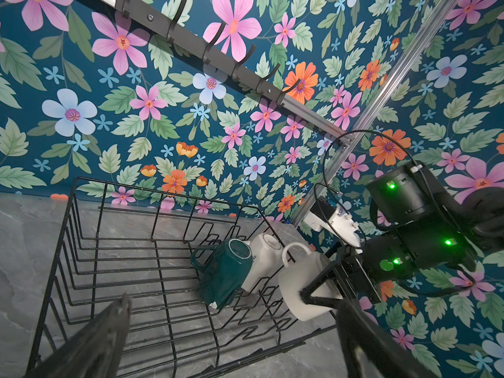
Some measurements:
> Out of the dish rack @ column 124, row 248 and the dark-green mug @ column 223, row 274, which is closer to where the gripper's fingertips are?
the dark-green mug
> Is the cream mug @ column 299, row 273 farther from the gripper's fingertips than 700 mm, taking the shortest straight path?
no
